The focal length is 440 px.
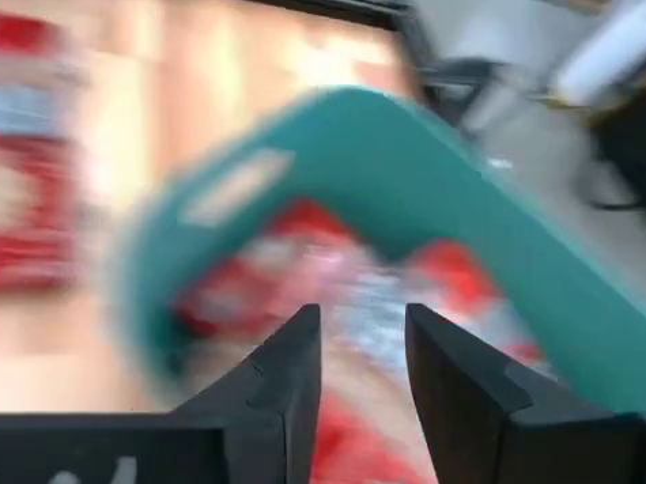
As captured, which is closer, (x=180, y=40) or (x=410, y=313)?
(x=410, y=313)

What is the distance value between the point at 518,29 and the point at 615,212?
119.4 cm

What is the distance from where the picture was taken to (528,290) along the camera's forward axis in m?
0.235

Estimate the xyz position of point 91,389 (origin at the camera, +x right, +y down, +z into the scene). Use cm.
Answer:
(-11.9, 7.6, 22.6)

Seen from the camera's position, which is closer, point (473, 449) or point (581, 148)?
point (473, 449)

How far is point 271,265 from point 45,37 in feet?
0.806

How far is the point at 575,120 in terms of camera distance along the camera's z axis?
84.65 inches

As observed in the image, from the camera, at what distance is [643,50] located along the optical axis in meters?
1.937

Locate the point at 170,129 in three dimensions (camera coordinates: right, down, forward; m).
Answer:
(-0.111, -0.082, 0.320)

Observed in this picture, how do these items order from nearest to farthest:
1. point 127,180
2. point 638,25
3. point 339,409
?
point 339,409 → point 127,180 → point 638,25

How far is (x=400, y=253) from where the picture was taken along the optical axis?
0.277 meters

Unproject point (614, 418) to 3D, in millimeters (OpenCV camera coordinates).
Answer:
(28, 17, 41)

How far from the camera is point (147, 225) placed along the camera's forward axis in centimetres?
15.3

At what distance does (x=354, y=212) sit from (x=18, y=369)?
200mm

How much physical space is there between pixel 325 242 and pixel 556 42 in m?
2.880

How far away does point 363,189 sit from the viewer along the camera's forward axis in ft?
0.871

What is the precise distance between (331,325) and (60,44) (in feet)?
0.931

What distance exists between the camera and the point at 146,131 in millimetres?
312

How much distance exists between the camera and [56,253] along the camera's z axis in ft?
0.784

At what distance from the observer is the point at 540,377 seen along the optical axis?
0.223 ft

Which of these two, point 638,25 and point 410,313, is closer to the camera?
point 410,313

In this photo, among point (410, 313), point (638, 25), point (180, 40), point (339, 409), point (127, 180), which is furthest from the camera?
point (638, 25)

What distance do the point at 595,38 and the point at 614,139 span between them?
1.650 feet
